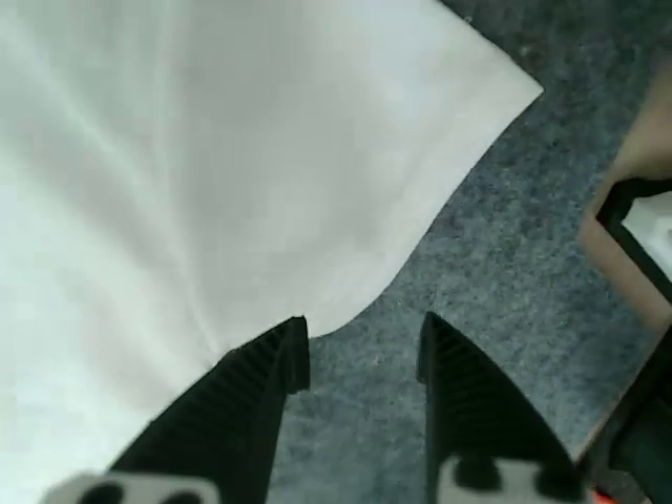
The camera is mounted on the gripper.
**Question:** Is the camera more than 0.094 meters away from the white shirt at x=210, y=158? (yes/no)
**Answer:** yes

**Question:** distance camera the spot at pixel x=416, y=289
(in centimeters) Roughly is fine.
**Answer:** about 17 centimeters

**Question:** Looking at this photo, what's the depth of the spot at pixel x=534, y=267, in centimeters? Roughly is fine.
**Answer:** about 17 centimeters

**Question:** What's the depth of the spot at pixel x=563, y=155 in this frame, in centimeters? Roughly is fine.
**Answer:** about 15 centimeters

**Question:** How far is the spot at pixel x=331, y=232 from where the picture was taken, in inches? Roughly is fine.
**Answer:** about 6 inches

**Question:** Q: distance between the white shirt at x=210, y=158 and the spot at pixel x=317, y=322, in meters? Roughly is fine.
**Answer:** about 0.07 meters

